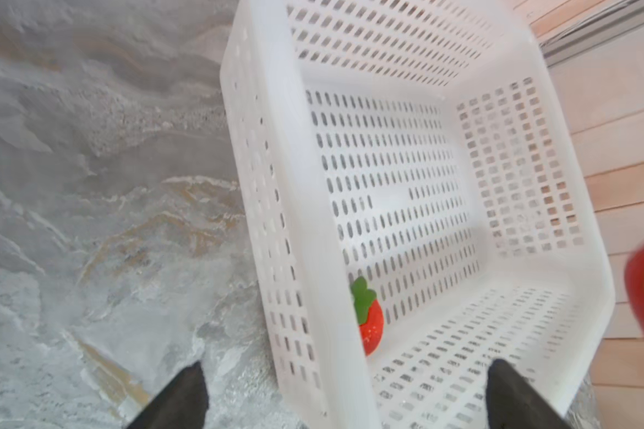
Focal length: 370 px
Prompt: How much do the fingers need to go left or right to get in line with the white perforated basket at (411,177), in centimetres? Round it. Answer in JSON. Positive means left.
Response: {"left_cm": -6}

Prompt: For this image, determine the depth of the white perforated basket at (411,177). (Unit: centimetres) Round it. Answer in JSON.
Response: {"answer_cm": 33}

